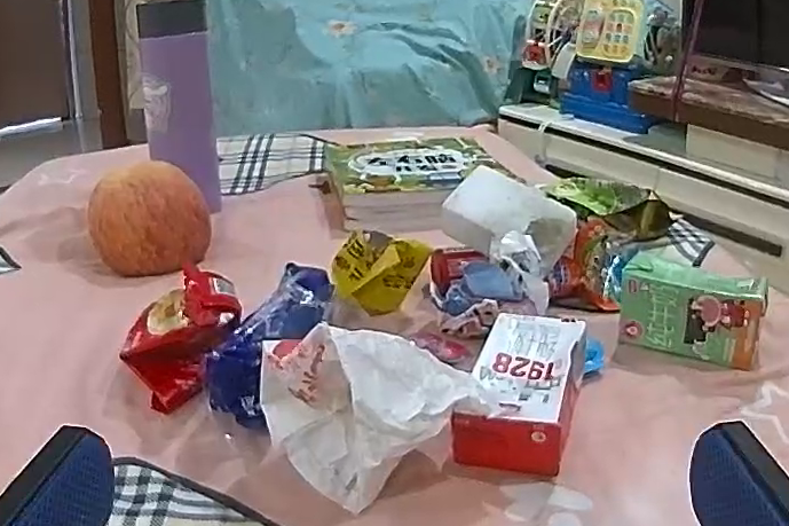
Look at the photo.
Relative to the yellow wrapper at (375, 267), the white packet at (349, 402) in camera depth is closer.
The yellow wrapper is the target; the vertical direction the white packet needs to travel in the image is up.
